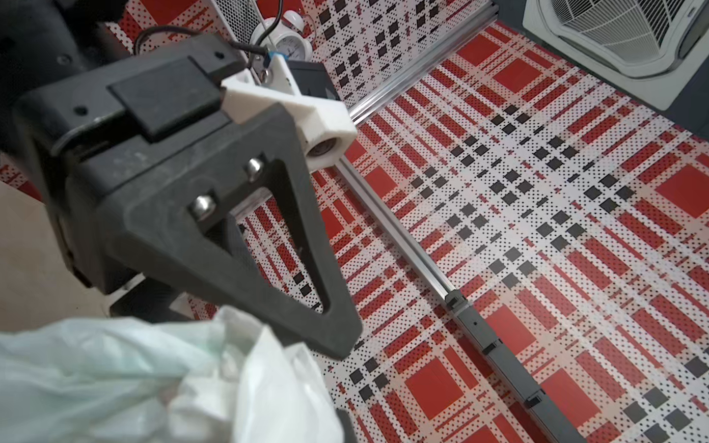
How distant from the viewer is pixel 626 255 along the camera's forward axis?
592 mm

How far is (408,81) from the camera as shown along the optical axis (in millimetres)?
837

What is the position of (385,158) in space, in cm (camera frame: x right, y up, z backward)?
(6.6, 12.8, -78.3)

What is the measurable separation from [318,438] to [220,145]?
2.94 inches

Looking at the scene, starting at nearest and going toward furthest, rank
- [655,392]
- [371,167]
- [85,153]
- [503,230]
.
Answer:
[85,153]
[655,392]
[503,230]
[371,167]

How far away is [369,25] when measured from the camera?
71.2cm

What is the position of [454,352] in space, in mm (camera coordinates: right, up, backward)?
(168, -211, -595)

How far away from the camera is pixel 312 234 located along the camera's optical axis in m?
0.12

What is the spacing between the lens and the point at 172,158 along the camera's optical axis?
87mm

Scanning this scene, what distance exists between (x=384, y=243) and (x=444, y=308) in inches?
6.49

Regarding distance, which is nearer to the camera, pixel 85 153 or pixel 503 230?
pixel 85 153

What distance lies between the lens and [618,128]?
68.5cm

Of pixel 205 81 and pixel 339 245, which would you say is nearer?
pixel 205 81

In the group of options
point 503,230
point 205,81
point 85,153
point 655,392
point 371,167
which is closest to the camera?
point 85,153

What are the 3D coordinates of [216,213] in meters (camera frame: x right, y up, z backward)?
(-0.040, 0.002, -0.097)

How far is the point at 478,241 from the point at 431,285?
12.3 centimetres

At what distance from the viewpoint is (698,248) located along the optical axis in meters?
0.57

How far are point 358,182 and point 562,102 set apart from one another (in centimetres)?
42.0

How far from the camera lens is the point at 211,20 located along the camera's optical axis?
52.7 centimetres

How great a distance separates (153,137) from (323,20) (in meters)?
0.64

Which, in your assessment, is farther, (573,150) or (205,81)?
(573,150)

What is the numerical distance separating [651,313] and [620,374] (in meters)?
0.10

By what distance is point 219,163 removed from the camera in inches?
3.71
